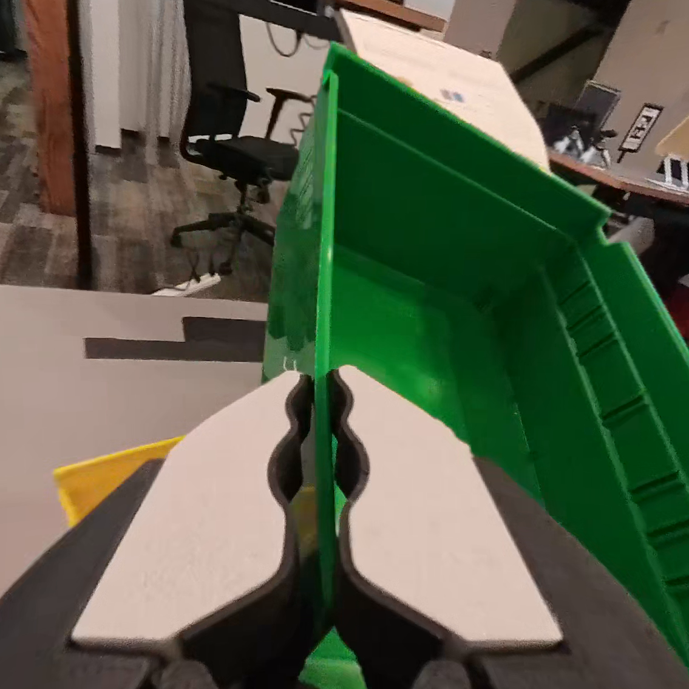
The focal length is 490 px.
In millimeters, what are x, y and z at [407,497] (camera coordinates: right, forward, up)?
(11, 83, -27)

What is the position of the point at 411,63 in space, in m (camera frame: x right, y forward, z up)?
(0.090, 0.751, 0.378)

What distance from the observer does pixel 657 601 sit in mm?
211

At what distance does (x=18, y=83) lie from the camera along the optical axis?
495.0 centimetres

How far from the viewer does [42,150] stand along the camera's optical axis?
2482 mm

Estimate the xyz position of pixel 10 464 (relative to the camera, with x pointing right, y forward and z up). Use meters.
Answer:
(-0.319, 0.438, -0.118)

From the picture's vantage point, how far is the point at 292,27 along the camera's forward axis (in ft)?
5.49

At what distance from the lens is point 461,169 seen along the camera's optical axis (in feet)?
1.06

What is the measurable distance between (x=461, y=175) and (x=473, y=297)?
0.09 metres

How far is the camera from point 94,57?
3.48 meters

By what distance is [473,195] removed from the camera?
1.086 ft

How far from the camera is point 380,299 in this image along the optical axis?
1.051 feet

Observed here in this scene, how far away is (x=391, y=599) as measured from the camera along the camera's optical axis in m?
0.06
